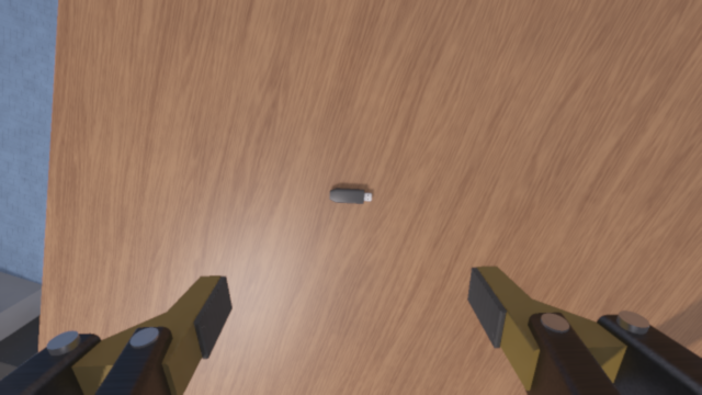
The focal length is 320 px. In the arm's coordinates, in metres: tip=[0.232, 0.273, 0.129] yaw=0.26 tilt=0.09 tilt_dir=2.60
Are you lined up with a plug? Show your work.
Plug: at (349, 195)
Spot straight below the gripper: (360, 152)
Gap right in the image ≈ -0.012 m
Gap up in the image ≈ -0.040 m
Image right, in the arm's axes = (cos(yaw), sin(yaw)) = (cos(0.26), sin(0.26)) = (0.966, 0.257)
Image up, in the arm's axes = (-sin(yaw), cos(yaw)) = (-0.257, 0.966)
Move = gap right × image right + gap up × image up = -0.012 × (0.966, 0.257) + (-0.040) × (-0.257, 0.966) = (-0.001, -0.042) m
Goal = tip + move = (0.232, 0.273) + (-0.001, -0.042) = (0.231, 0.231) m
Distance to move = √((-0.001)² + (-0.042)²) = 0.042 m
Lined up (within 0.02 m)? 0.042 ≥ 0.02, so no
